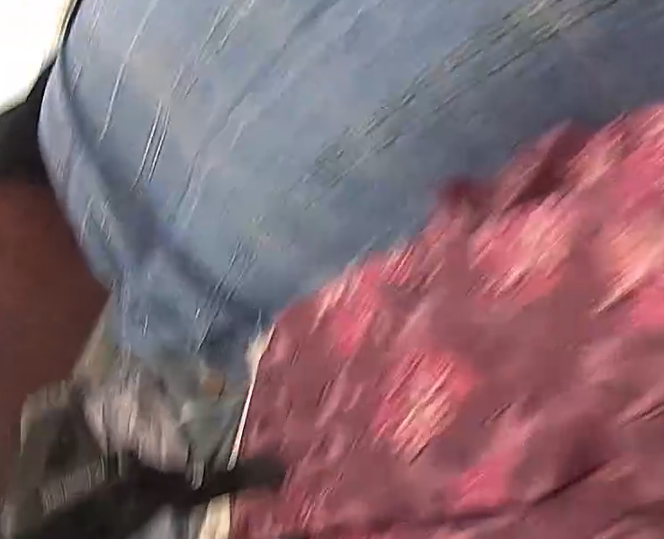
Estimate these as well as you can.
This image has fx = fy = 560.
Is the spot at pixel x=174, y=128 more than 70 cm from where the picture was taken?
Nope
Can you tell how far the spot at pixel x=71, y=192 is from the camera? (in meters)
0.568 m
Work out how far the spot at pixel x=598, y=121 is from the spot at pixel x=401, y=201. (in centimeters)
13.8 cm
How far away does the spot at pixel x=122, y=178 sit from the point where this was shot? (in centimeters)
50.8 cm
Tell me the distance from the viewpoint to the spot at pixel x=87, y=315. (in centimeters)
71.7 cm
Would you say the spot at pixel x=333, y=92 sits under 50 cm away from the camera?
Yep
